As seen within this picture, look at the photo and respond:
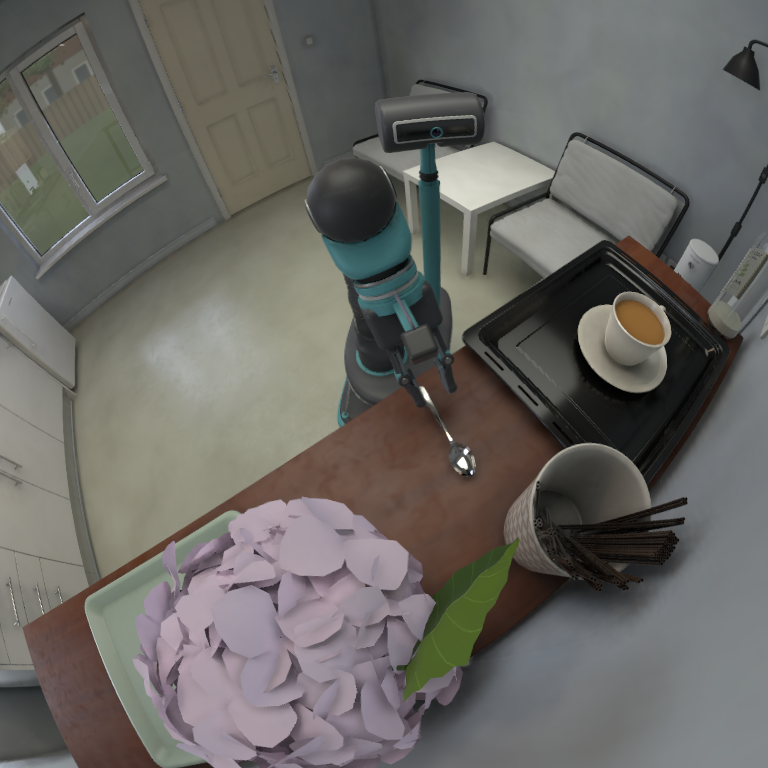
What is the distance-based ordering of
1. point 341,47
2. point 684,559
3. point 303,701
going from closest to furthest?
1. point 303,701
2. point 684,559
3. point 341,47

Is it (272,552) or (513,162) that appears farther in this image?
(513,162)

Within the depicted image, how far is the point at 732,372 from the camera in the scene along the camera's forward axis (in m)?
0.410

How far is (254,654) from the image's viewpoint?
11.4 centimetres

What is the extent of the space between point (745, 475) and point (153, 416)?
2203 millimetres

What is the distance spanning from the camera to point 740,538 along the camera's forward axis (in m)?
0.127

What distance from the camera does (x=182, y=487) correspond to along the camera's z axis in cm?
149.8

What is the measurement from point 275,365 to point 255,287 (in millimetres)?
645

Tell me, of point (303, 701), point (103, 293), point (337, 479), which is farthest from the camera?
point (103, 293)

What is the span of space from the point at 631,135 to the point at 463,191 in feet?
3.089

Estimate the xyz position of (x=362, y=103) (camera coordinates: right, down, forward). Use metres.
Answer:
(-0.183, -2.390, 2.413)

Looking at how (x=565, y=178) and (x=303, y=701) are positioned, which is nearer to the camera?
(x=303, y=701)

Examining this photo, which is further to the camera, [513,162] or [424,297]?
[513,162]

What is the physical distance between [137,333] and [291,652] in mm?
2599

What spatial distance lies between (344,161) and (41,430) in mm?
2248

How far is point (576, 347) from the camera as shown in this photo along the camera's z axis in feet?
1.581

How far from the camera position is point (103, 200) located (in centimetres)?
184.1

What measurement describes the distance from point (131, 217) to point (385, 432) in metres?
2.815

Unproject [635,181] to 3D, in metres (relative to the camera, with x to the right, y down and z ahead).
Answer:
(1.157, -0.932, 1.185)

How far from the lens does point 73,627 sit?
337 millimetres

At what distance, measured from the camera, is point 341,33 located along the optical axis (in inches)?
71.05

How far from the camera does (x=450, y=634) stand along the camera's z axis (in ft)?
0.382

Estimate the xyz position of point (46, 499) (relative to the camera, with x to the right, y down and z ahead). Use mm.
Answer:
(-1686, 577, 1165)
